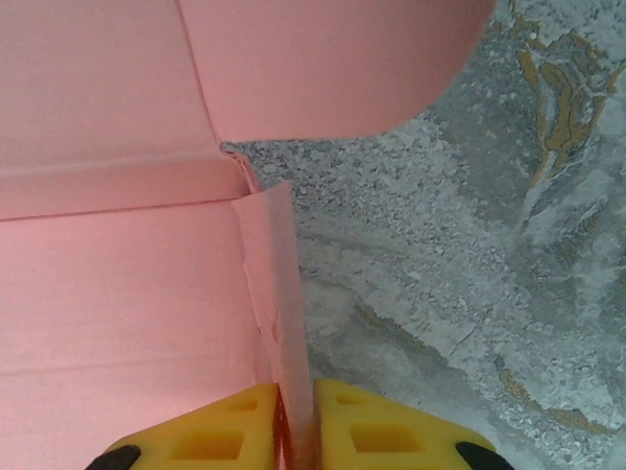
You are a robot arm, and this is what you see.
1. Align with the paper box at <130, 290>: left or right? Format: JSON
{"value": "left"}
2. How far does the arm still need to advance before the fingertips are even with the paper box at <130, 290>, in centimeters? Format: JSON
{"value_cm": 2.4}
